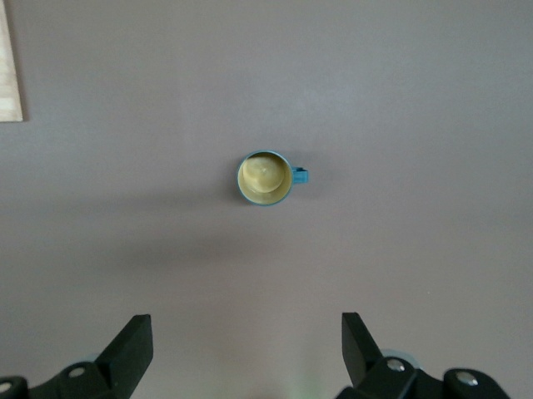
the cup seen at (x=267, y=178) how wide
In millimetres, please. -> Approx. 95 mm.
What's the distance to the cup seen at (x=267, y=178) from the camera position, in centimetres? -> Approx. 55.0 cm.
